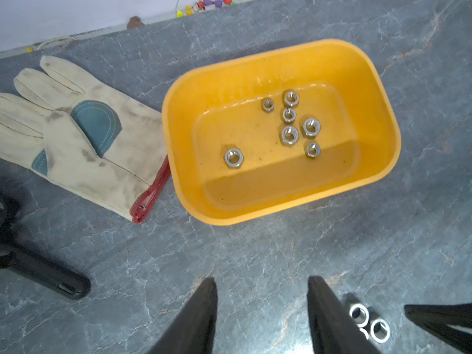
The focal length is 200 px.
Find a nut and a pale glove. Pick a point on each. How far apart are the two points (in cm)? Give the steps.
Nut: pixel (290, 133), depth: about 27.6 cm
Pale glove: pixel (97, 150), depth: about 26.0 cm
Difference in the image plane: about 25.6 cm
Depth difference = 27.6 - 26.0 = 1.6 cm
Total distance = sqrt(difference in the image plane^2 + depth difference^2) = sqrt(25.6^2 + 1.6^2) = 25.6 cm
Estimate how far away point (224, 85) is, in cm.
24.8
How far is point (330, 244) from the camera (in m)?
0.257
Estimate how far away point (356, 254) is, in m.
0.256
